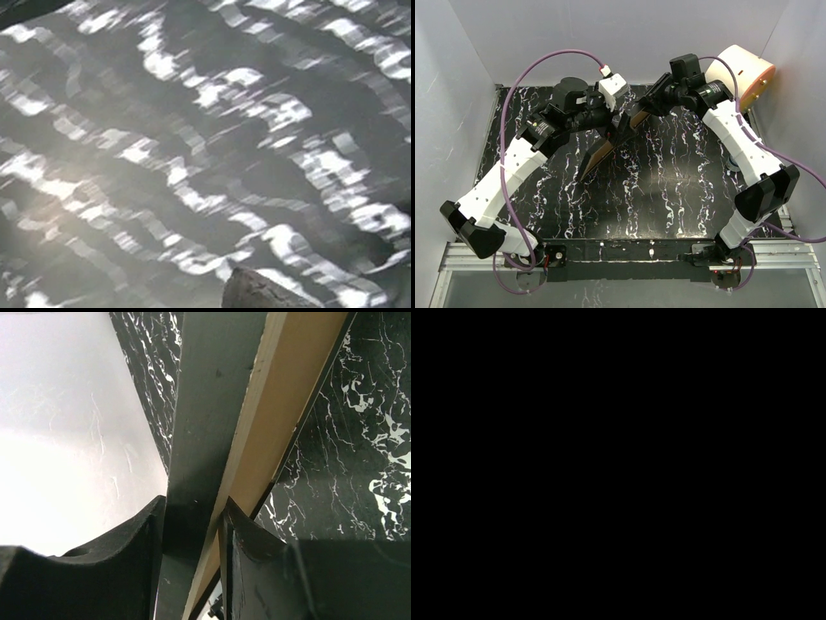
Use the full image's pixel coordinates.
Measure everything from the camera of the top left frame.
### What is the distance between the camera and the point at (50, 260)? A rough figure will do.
The point at (50, 260) sits about 47 cm away.

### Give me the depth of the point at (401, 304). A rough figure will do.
The camera is 54 cm from the point at (401, 304).

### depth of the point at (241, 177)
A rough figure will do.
Roughly 55 cm.

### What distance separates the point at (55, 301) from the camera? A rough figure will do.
Depth: 46 cm.

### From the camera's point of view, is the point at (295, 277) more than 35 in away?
Nope.

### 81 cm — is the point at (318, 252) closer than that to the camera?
Yep.

